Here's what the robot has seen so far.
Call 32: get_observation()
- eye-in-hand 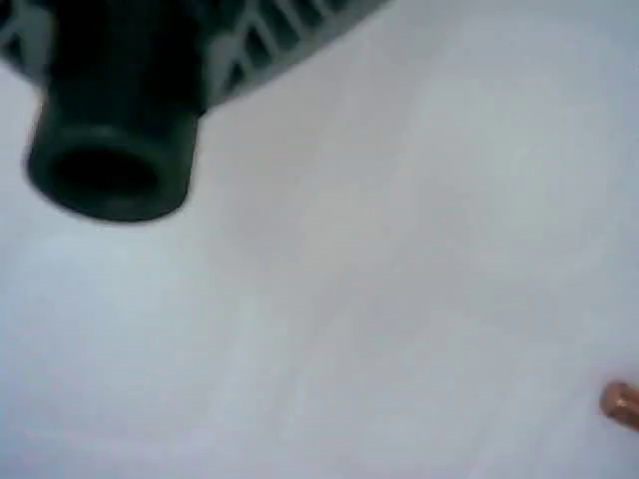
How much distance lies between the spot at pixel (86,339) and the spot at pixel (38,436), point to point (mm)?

42

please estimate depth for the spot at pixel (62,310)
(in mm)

212

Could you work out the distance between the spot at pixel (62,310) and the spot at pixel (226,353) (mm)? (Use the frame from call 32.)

82

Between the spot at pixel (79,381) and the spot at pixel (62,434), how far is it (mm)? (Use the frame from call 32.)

21

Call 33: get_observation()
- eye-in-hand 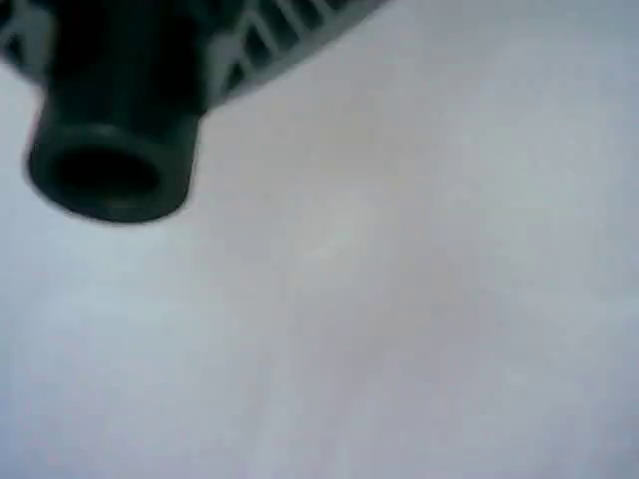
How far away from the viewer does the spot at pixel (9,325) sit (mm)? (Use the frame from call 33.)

192

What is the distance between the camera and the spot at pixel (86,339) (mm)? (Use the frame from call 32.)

205

